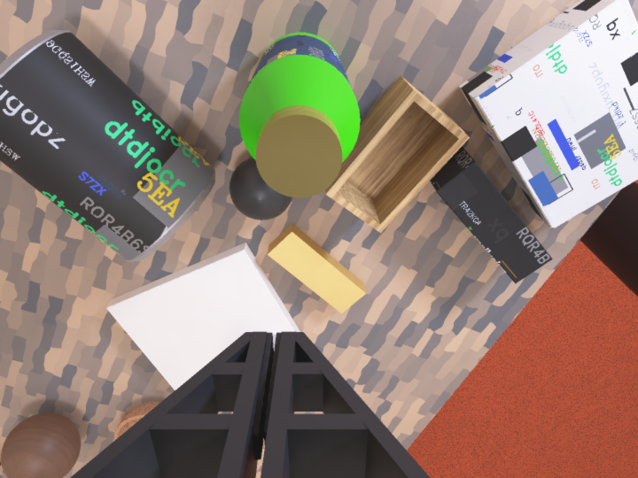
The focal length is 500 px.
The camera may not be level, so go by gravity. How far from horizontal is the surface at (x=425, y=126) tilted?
0 degrees

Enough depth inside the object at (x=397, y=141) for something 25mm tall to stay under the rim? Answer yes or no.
yes

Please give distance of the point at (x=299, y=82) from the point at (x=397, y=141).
137mm

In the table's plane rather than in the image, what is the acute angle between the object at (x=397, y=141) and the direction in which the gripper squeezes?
52 degrees

